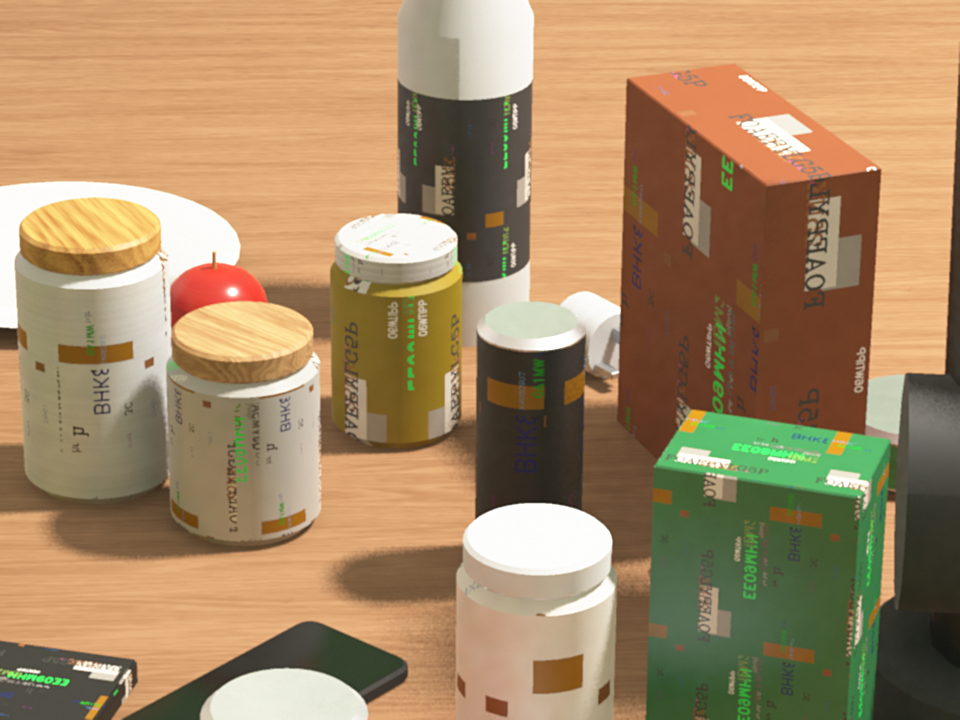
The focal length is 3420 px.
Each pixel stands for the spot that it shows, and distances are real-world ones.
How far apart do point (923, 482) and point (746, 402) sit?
219 mm

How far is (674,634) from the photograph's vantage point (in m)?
1.468

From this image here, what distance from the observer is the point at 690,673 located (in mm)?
1474

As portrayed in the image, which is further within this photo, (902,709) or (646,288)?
(646,288)

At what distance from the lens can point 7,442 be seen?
183.4 cm

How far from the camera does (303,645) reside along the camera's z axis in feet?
5.315

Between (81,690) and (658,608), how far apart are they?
0.934ft

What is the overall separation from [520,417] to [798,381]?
14.8 cm

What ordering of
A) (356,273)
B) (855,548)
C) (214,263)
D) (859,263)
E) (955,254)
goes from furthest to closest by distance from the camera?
(214,263) → (356,273) → (859,263) → (955,254) → (855,548)

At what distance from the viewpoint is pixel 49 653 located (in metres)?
1.604

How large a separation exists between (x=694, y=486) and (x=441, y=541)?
32.0cm

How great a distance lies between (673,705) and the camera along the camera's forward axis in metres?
1.483

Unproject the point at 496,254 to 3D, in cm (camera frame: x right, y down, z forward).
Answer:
(0.9, -6.0, 193.2)

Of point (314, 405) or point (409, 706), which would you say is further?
point (314, 405)

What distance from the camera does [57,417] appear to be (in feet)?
5.727

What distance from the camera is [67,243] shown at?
171.4 centimetres

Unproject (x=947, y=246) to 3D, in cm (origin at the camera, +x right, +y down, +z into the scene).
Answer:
(28.6, -6.9, 209.1)
